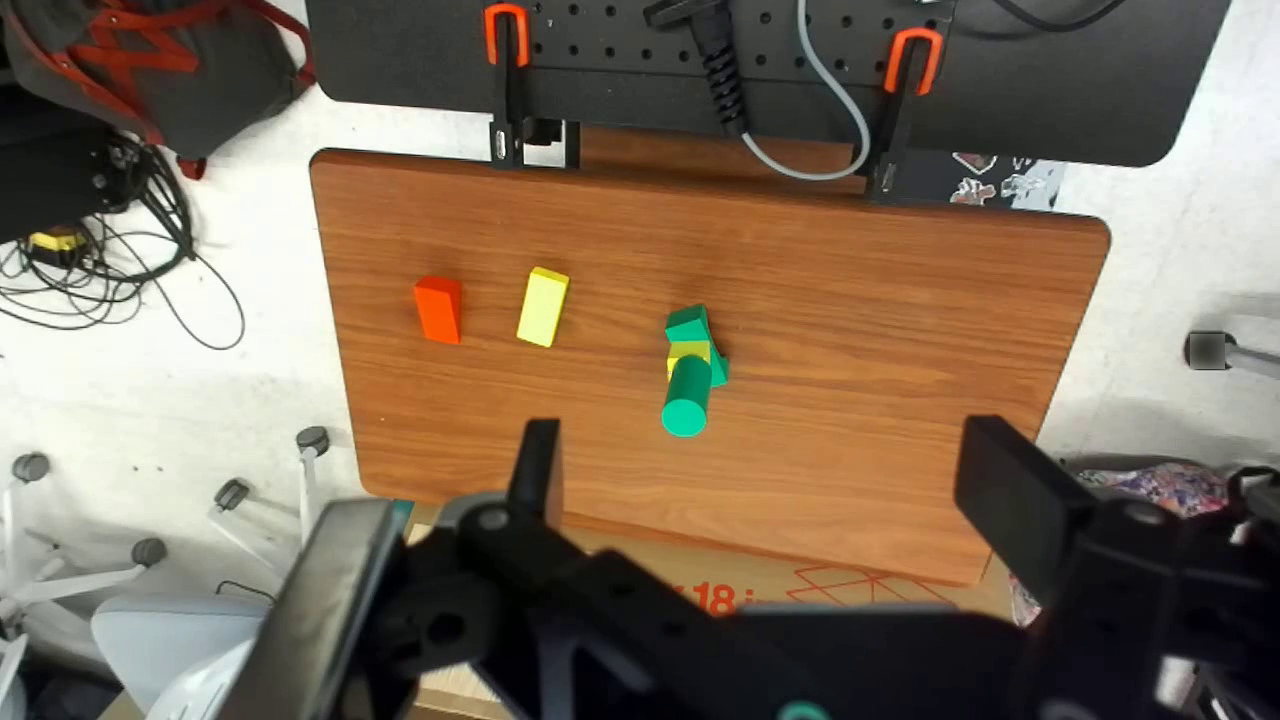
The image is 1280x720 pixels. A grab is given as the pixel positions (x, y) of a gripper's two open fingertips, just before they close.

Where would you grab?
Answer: [[657, 355], [718, 431]]

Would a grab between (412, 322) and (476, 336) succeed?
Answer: Yes

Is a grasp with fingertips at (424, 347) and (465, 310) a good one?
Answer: No

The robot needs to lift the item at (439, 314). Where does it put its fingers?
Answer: [[400, 305], [487, 311]]

